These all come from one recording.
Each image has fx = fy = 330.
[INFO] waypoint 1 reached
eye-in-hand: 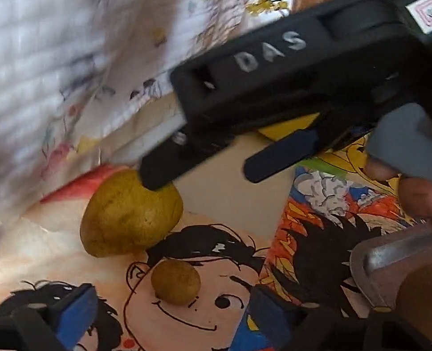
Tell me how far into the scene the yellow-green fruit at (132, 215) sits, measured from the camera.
7.4 inches
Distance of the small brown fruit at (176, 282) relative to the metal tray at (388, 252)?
7.3 inches
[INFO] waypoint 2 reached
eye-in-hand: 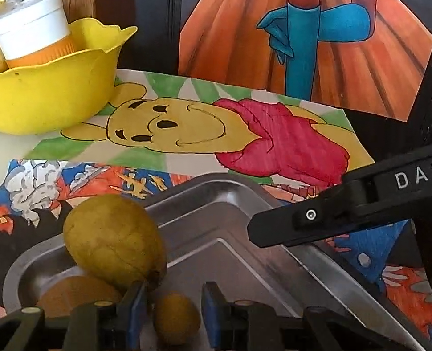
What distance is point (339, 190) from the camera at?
4.9 inches
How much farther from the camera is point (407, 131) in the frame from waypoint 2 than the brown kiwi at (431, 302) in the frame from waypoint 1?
23.9 inches
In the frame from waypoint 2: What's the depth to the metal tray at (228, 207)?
10.1 inches
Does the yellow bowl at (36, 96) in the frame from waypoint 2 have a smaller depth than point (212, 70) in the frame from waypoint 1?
No
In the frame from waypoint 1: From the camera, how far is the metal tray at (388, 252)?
9.7 inches
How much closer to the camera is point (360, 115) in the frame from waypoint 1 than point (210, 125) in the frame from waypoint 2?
9.8 inches
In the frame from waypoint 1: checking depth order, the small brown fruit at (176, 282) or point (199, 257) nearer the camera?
The small brown fruit at (176, 282)
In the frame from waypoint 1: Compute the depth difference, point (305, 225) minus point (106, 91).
2.7 inches
